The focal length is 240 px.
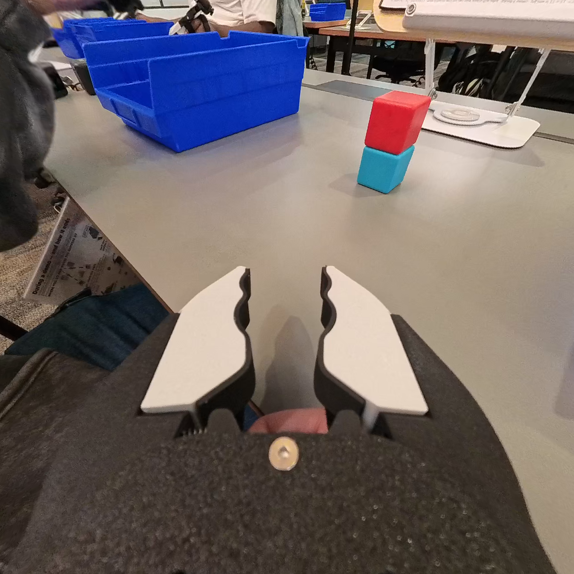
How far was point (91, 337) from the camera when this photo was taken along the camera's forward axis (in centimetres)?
29.3

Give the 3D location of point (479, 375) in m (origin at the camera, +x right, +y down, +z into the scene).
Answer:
(0.115, 0.053, 0.144)

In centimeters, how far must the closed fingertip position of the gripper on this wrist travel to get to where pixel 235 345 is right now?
7.3

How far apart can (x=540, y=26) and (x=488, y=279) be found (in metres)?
0.31

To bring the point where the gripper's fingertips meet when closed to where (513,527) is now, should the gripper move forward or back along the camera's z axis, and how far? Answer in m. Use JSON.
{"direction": "back", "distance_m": 0.100}

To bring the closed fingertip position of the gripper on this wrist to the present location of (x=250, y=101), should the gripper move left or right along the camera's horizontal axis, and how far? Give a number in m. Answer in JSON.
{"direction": "left", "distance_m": 0.057}

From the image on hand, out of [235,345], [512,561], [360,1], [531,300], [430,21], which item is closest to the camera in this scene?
[512,561]

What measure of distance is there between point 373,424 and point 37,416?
29.3 cm

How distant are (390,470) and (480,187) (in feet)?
1.16

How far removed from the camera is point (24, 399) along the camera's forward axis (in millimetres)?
221

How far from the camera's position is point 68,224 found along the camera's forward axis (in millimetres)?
528

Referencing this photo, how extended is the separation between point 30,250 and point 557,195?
1.95m

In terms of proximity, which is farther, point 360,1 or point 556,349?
point 360,1

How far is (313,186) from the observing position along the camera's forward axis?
11.46 inches

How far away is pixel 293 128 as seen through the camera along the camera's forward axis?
1.370ft

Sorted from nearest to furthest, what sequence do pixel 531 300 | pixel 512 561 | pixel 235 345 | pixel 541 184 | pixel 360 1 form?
1. pixel 512 561
2. pixel 235 345
3. pixel 531 300
4. pixel 541 184
5. pixel 360 1

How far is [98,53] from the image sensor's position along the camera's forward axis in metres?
0.37

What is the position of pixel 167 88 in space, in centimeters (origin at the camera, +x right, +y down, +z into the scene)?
(-14.2, -23.8, 28.8)

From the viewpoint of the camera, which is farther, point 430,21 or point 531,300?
point 430,21

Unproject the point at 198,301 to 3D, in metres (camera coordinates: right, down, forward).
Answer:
(-0.036, 0.006, 0.098)

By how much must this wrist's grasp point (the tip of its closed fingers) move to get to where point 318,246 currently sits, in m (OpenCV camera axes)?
(0.030, -0.027, 0.077)

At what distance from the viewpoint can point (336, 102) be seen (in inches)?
20.32

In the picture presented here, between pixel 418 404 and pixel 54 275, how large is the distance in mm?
722

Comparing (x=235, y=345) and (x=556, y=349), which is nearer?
(x=235, y=345)

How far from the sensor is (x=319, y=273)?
0.20 m

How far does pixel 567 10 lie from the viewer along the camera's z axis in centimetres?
24.8

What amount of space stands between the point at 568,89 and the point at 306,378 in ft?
6.46
